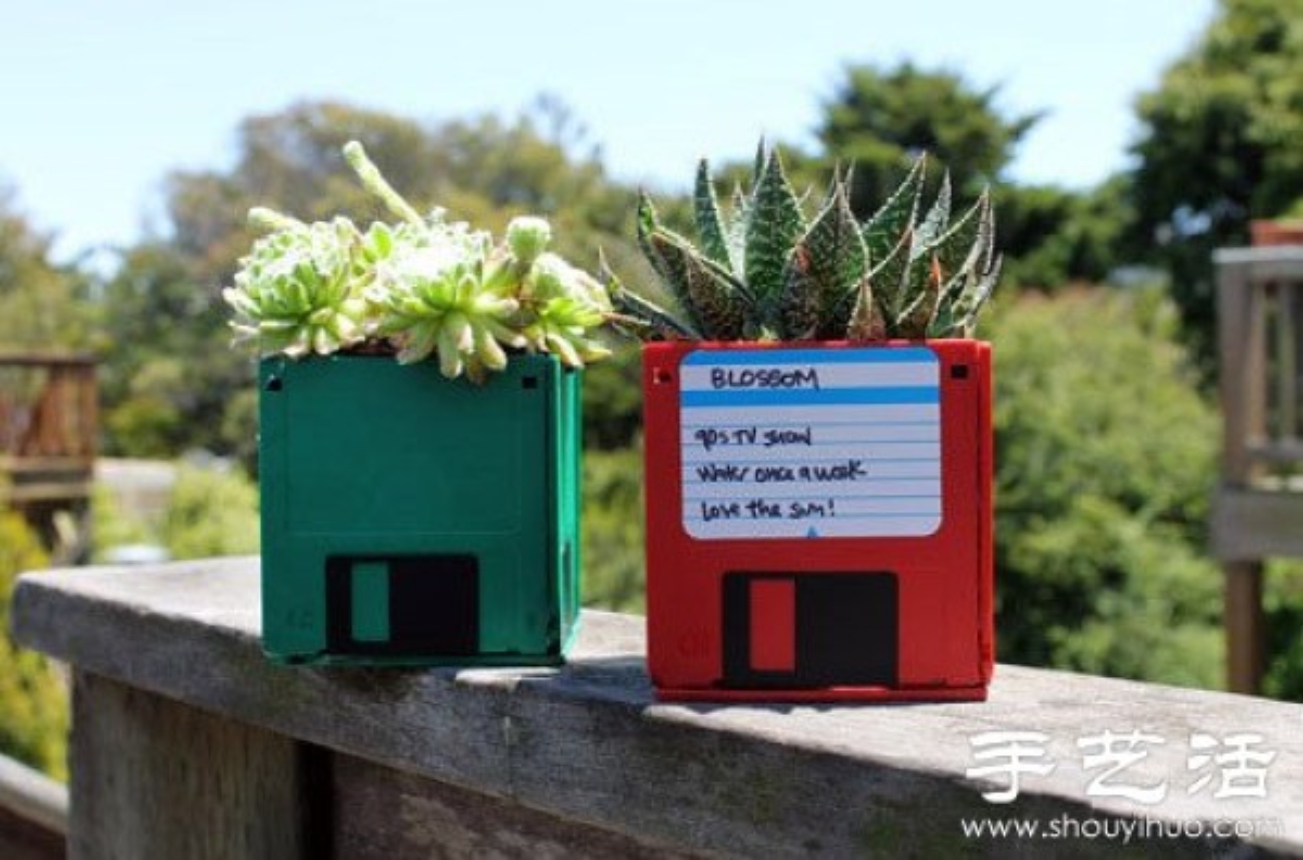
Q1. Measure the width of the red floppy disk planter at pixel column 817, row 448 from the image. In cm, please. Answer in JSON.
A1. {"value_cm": 9.4}

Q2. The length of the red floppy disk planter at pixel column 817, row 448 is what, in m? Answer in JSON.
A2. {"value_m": 0.150}

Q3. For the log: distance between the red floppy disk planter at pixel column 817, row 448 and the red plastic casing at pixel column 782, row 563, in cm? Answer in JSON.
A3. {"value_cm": 3.3}

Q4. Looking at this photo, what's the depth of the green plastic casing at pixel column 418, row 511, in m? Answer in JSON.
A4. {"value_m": 0.795}

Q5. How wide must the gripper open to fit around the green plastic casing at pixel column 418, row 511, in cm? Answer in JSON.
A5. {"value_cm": 9.5}

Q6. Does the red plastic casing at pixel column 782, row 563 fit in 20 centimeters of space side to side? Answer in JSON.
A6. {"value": true}

